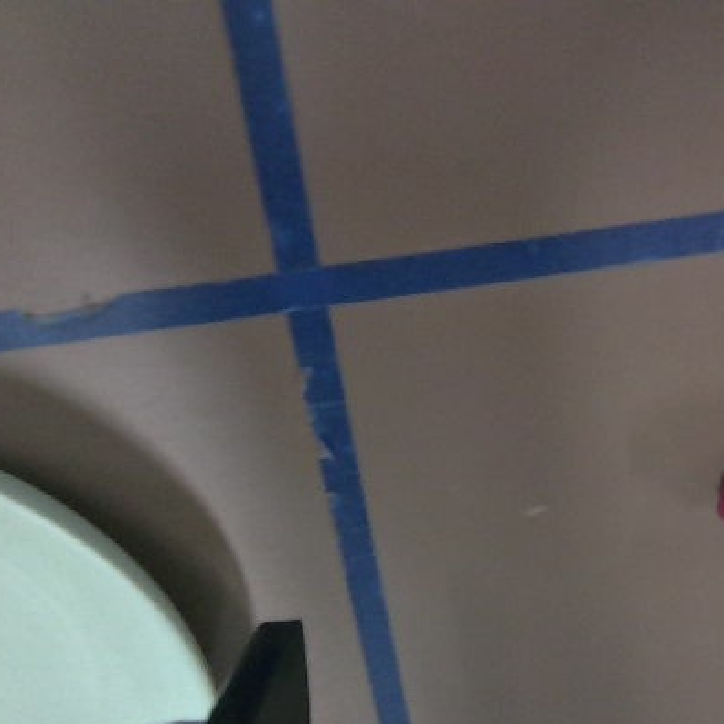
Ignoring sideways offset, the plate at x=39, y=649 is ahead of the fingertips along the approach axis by 6.6cm.
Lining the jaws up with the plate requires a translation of 13.6cm left and 3.5cm down.
